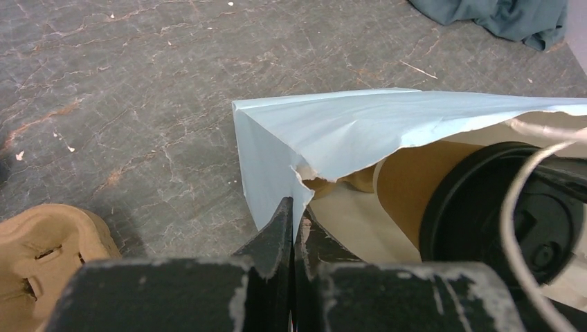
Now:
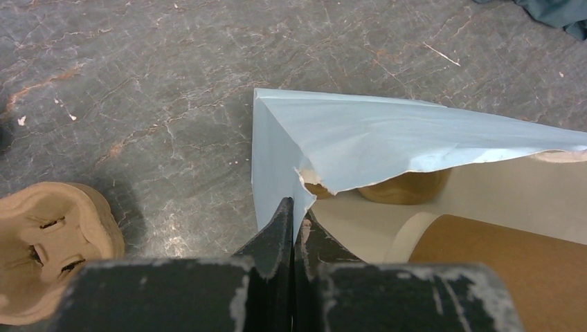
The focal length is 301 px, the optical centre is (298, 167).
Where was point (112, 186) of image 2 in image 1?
[110, 214]
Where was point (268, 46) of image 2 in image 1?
[258, 72]
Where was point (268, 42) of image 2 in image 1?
[258, 69]
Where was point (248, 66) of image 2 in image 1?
[241, 91]
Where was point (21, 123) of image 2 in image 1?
[19, 158]
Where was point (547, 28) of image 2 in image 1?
[509, 42]
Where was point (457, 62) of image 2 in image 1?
[434, 75]
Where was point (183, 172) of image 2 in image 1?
[182, 195]
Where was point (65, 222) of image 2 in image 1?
[62, 250]
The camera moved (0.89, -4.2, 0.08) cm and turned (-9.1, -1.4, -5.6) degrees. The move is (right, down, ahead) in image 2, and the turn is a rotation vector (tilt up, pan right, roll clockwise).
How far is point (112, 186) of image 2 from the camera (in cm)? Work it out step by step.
In image 1: (110, 214)
Lens distortion: small
With the camera's turn undone = (110, 214) rotated by (9.1, 1.4, 5.6) degrees = (120, 148)
Shift in y = 148 - 186 = -38 px
Pixels from centre = 148 - 167 = -19 px
Depth = (focal length · move down - pixels from centre · move ahead) / shift = (301 · (-4.2) - (-19) · 0.08) / (-38) = (-1264.2 - (-1.52)) / (-38) = -1262.68 / (-38) = 33.2 cm
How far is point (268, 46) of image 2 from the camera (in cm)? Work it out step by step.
In image 1: (258, 72)
Lens distortion: small
With the camera's turn undone = (258, 72) rotated by (9.1, 1.4, 5.6) degrees = (276, 13)
Shift in y = 13 - 46 = -33 px
Pixels from centre = 13 - 167 = -154 px
Depth = (focal length · move down - pixels from centre · move ahead) / shift = (301 · (-4.2) - (-154) · 0.08) / (-33) = (-1264.2 - (-12.32)) / (-33) = -1251.88 / (-33) = 37.9 cm
